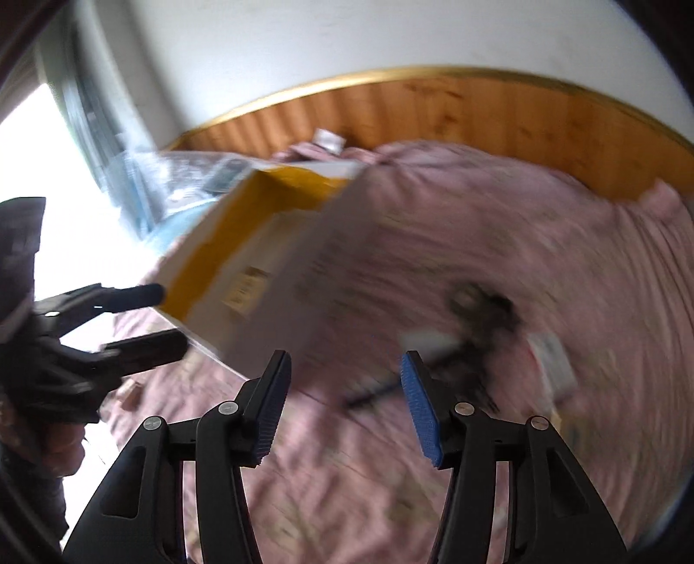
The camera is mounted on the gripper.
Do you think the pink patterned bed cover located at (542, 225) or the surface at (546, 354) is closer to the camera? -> surface at (546, 354)
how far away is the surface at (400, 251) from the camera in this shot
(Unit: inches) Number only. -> 15.4
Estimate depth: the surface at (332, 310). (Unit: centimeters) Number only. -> 34.9
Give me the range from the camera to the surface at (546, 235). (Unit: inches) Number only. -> 13.1
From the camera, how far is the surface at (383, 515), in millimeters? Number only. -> 178
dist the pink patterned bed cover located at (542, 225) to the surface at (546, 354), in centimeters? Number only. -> 24.6
